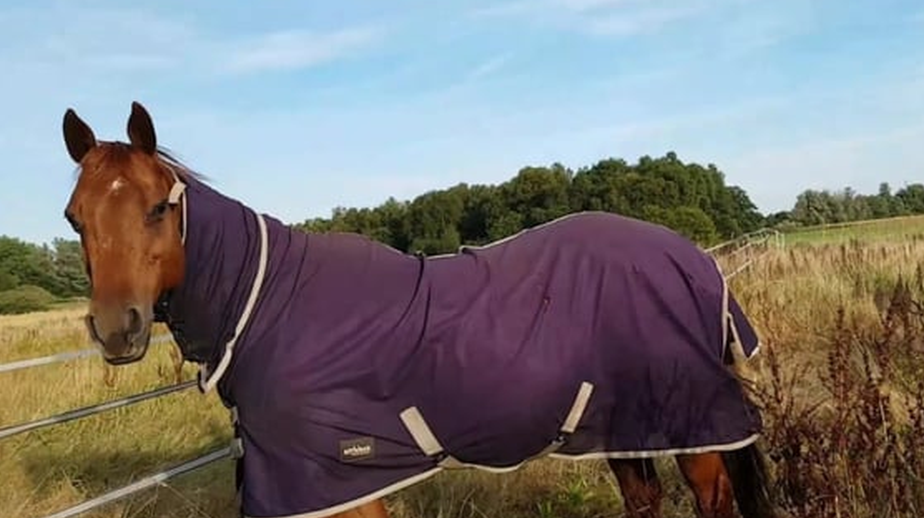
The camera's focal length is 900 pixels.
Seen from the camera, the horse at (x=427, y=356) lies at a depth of 2.63 metres.
